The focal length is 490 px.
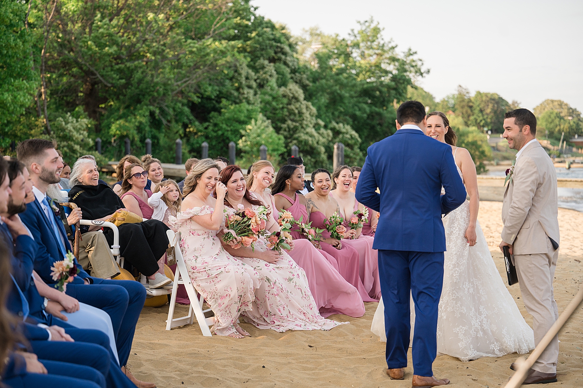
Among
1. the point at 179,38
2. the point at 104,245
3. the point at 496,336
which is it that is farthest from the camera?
the point at 179,38

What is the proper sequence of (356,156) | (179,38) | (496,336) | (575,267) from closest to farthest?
(496,336) → (575,267) → (179,38) → (356,156)

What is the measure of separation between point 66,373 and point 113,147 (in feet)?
67.1

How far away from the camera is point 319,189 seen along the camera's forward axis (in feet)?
23.1

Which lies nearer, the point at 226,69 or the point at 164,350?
the point at 164,350

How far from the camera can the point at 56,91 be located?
66.9ft

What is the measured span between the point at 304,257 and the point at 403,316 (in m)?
2.41

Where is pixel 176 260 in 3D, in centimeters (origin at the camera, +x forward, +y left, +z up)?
(519, 121, -70)

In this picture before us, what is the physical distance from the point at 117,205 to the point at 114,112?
52.7 ft

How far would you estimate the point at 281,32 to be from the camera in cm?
2719

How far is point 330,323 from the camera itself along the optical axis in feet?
18.3

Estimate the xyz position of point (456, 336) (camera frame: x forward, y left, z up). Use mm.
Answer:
(4250, -1428, -1237)

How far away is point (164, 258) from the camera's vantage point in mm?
6324

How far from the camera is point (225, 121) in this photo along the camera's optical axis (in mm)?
22938

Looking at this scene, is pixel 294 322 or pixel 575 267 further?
pixel 575 267

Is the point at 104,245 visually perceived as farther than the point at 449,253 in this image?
Yes

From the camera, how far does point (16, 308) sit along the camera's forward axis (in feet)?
8.39

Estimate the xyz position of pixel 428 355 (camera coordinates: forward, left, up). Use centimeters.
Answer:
(366, -102, -120)

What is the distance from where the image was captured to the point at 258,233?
17.6ft

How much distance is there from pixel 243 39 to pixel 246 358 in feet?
73.4

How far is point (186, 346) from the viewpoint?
4.62 metres

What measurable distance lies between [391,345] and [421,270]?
2.31 feet

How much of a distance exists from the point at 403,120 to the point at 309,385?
2187 mm
